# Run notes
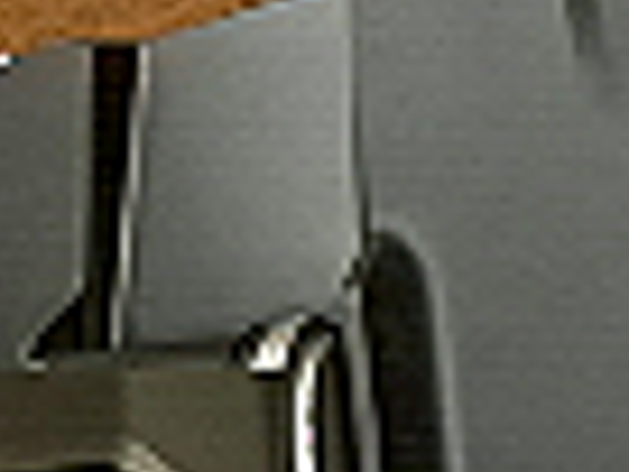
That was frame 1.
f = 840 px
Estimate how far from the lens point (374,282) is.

Approximately 43.1 centimeters

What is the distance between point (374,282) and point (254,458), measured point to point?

Approximately 12.3 centimeters

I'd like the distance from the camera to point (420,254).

Approximately 43.1 centimeters

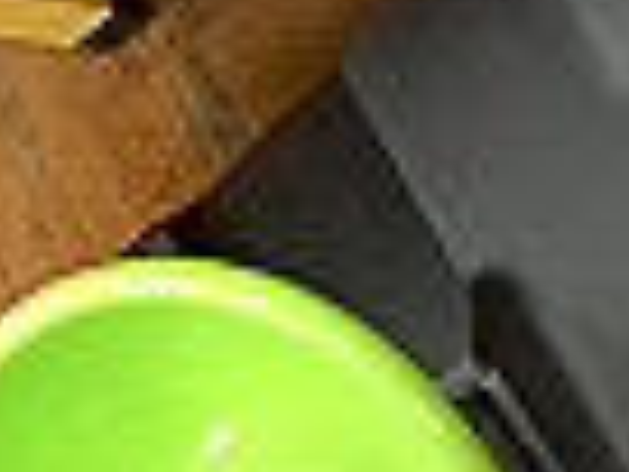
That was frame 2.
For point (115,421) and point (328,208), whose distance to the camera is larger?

Point (328,208)

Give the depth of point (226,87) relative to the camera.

Approximately 90.4 centimeters

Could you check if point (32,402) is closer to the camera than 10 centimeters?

No

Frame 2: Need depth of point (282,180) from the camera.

Approximately 59.9 centimeters

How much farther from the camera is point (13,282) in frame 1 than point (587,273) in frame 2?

13.7 centimeters

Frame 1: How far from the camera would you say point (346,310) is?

Approximately 41.4 centimeters

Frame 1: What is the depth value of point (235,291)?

Approximately 51.7 centimeters

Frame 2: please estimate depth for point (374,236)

Approximately 54.0 centimeters

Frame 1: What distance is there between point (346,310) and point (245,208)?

Approximately 14.5 centimeters

